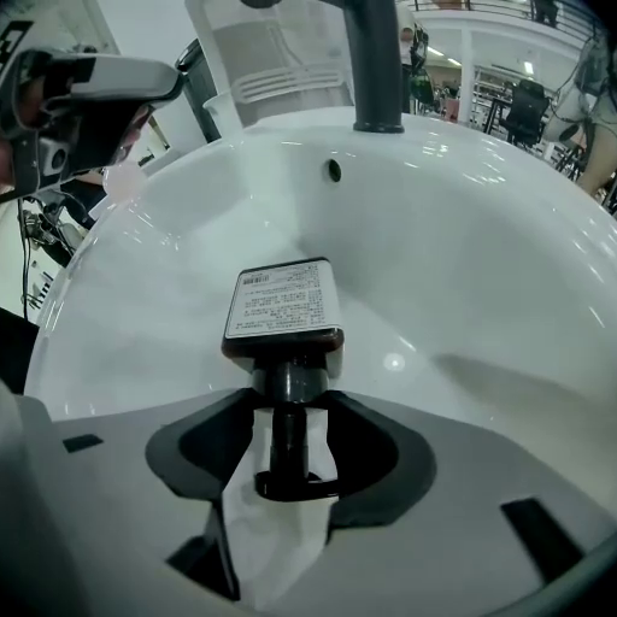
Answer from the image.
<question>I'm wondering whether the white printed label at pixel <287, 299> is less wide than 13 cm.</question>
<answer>yes</answer>
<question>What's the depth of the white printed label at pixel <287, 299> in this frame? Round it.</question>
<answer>9 cm</answer>
